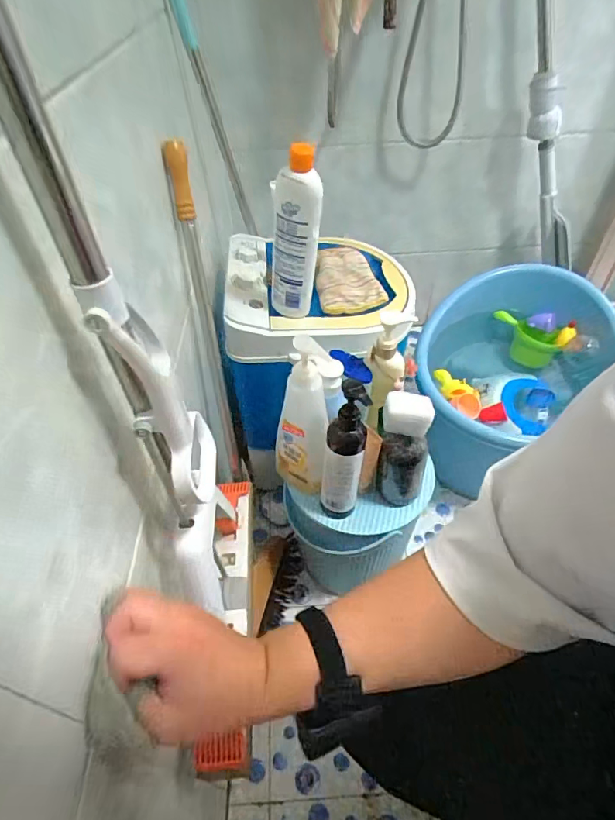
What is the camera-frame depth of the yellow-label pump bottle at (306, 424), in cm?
68.8
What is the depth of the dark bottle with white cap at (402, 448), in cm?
67.9
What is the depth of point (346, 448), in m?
0.616
